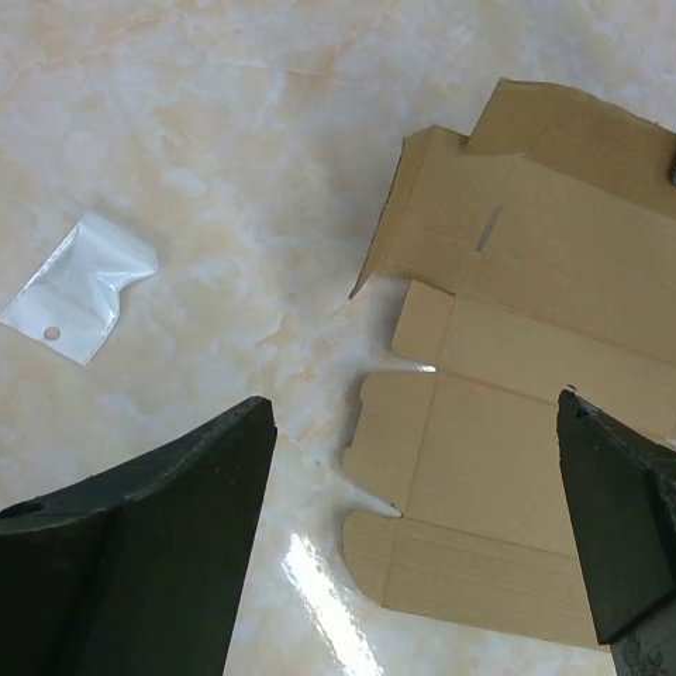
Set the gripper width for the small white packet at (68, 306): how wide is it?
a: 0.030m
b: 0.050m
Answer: b: 0.050m
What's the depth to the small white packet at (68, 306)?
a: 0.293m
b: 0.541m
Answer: a: 0.293m
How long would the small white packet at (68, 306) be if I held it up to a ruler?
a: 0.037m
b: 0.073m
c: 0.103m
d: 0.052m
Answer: b: 0.073m
